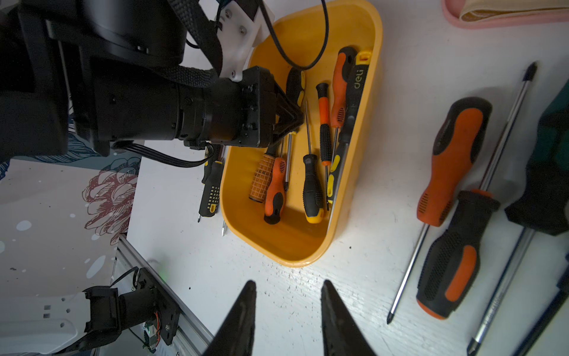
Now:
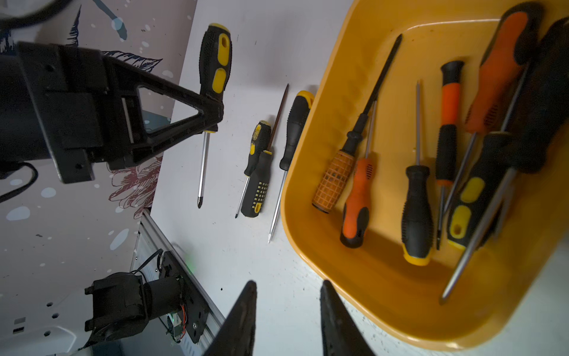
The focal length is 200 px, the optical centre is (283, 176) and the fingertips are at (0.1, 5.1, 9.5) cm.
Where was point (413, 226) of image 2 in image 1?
[308, 195]
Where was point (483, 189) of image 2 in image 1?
[339, 161]
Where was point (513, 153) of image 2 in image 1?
[347, 135]
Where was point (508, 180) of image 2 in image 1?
[346, 152]
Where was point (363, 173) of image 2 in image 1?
[278, 168]
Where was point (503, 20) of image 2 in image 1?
[338, 57]
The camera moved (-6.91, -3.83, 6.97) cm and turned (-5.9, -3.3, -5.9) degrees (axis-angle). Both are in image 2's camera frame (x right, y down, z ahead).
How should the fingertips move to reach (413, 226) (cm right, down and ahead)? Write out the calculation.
Same point in image 1: (308, 195)
Lens distortion: small
Without the rotation = (308, 195) rotated by (5.9, 3.3, 5.9) degrees = (319, 178)
Shift in x = 319 - 413 = -94 px
Pixels from centre = 319 - 283 = 36 px
Depth = (focal length * move right - pixels from centre * move ahead) / shift = (200 * (-6.91) - 36 * 6.97) / (-94) = (-1382 - 250.92) / (-94) = -1632.92 / (-94) = 17.4 cm
Right of the camera: about 11.3 cm
Down from the camera: about 4.0 cm
Offset = (right, down, depth) - fingertips = (11.3, 4.0, 17.4) - (0.1, 5.1, 9.5) = (11.2, -1.1, 7.9) cm
Between the fingers? no
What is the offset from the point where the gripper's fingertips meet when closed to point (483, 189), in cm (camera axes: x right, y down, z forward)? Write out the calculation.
Same point in image 1: (339, 161)
Lens distortion: small
Without the rotation = (339, 161) rotated by (5.9, 3.3, 5.9) degrees = (355, 146)
Shift in x = 355 - 483 = -128 px
Pixels from centre = 355 - 283 = 72 px
Depth = (focal length * move right - pixels from centre * move ahead) / shift = (200 * (-6.91) - 72 * 6.97) / (-128) = (-1382 - 501.84) / (-128) = -1883.84 / (-128) = 14.7 cm
Right of the camera = (x - centre x) * depth / focal length = (483 - 283) * 14.7 / 200 = 14.7 cm
Down from the camera = (y - centre y) * depth / focal length = (189 - 176) * 14.7 / 200 = 1.0 cm
Offset = (right, down, depth) - fingertips = (14.7, 1.0, 14.7) - (0.1, 5.1, 9.5) = (14.6, -4.1, 5.2) cm
Between the fingers? no
